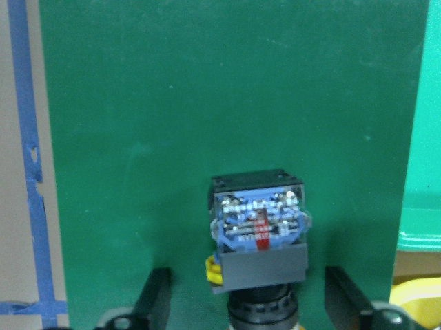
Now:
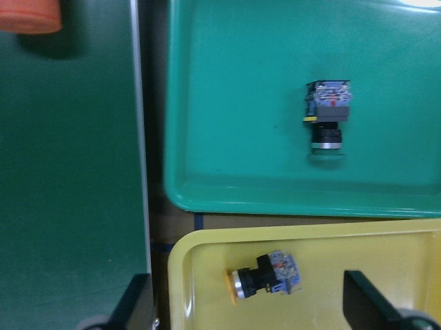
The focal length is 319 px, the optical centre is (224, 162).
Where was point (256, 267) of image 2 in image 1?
out of view
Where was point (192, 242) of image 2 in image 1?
[404, 297]
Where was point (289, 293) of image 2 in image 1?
out of view
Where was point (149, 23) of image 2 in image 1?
out of view
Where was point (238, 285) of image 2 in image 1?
out of view
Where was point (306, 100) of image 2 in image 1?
out of view
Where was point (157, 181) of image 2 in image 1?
hidden
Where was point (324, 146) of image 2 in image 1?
out of view
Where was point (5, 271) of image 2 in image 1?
out of view
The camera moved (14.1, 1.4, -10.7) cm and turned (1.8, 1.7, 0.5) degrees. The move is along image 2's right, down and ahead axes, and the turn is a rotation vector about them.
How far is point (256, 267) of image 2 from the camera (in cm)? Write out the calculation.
Same point in image 1: out of view, so can't triangulate
Estimated depth ~ 35.4 cm
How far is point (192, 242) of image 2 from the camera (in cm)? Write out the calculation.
Same point in image 1: (404, 297)
Lens distortion: small
Corrected for the turn = (404, 297) rotated by (-1.8, -1.7, -0.5) degrees = (395, 305)
Shift in x = 395 - 192 = 203 px
Pixels from centre = 395 - 224 = 171 px
Depth = (focal length * move right - pixels from centre * move ahead) / shift = (319 * 14.1 - 171 * (-10.7)) / 203 = (4497.9 - (-1829.7)) / 203 = 6327.6 / 203 = 31.2 cm
